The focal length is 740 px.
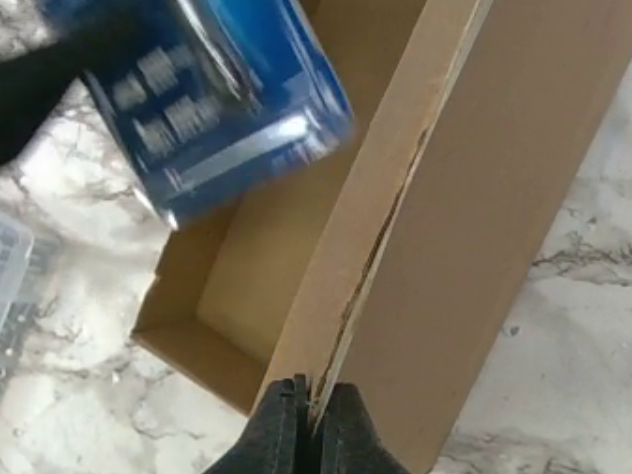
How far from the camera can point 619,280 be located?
378 millimetres

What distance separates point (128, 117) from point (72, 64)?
31 mm

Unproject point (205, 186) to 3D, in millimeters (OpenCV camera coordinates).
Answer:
(-47, -21, 319)

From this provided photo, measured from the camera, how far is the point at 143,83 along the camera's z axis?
0.306 m

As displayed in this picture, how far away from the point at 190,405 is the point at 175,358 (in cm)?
6.0

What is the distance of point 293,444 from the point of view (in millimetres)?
107

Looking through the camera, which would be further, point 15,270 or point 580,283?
point 15,270

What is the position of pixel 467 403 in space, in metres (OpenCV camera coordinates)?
(0.085, 0.093, 0.402)

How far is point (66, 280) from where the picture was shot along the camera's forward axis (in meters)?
0.529

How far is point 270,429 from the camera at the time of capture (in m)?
0.114

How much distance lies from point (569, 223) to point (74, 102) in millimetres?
356

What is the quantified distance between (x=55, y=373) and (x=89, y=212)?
11.7cm

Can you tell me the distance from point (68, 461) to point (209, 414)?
121mm

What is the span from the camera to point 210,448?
464mm

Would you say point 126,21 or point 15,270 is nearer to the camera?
point 126,21

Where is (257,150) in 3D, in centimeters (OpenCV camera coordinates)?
(-2.4, -3.5, 30.8)

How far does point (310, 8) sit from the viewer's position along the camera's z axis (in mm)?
453

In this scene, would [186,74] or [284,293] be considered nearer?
[186,74]

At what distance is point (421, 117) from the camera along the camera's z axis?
15.6cm

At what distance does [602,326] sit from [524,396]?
0.184ft

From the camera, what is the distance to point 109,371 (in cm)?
50.6

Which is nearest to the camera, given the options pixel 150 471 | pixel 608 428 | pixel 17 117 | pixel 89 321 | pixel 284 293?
pixel 17 117

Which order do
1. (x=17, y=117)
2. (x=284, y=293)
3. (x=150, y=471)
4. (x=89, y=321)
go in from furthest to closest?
(x=89, y=321), (x=150, y=471), (x=284, y=293), (x=17, y=117)
